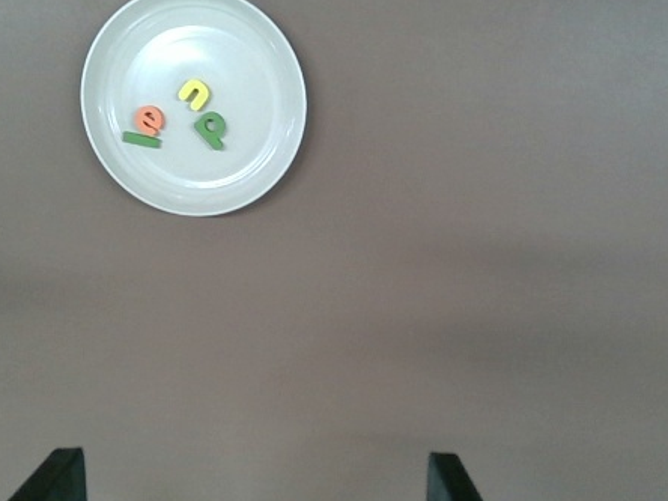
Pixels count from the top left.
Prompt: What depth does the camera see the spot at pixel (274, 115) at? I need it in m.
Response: Its depth is about 0.530 metres.

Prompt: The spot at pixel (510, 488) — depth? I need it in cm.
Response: Depth: 65.5 centimetres.

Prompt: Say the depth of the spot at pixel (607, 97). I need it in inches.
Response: Somewhere near 21.8 inches.

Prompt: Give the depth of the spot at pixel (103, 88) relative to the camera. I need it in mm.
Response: 510 millimetres.

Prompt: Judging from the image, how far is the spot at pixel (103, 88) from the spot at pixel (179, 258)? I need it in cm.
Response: ~17.3 centimetres

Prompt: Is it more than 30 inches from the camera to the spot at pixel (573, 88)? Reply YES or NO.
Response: NO

